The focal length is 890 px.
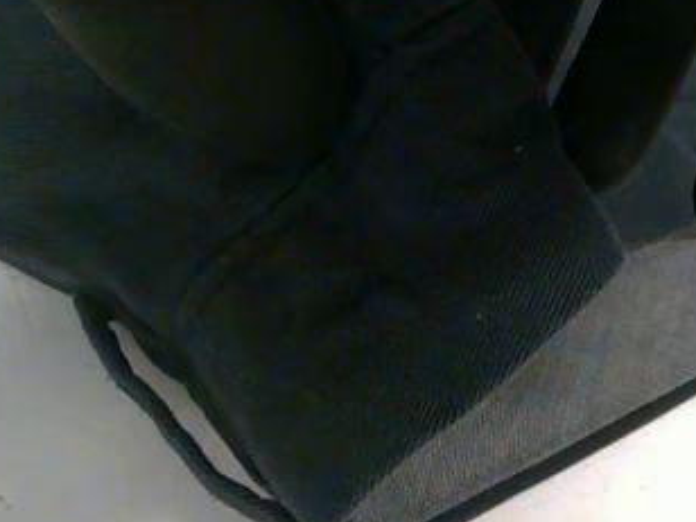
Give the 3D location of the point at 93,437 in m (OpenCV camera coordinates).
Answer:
(-0.040, 0.028, 0.152)

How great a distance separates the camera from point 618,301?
0.21 metres

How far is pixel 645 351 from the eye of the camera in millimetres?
203

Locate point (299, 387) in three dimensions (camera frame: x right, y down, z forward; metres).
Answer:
(-0.006, 0.016, 0.116)

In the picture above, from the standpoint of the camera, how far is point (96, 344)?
0.16 m

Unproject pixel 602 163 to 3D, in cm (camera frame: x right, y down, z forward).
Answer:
(3.8, -1.4, 12.8)

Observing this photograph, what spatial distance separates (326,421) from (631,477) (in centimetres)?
10.0

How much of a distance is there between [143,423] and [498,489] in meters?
0.07

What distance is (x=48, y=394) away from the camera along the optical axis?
5.99 inches

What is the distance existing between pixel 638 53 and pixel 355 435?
67 mm

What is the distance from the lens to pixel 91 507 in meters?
0.15

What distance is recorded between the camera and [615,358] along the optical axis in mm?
199

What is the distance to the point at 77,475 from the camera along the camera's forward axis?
149 millimetres

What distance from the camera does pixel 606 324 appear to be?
20.2 centimetres

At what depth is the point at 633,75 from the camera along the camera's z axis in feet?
0.41
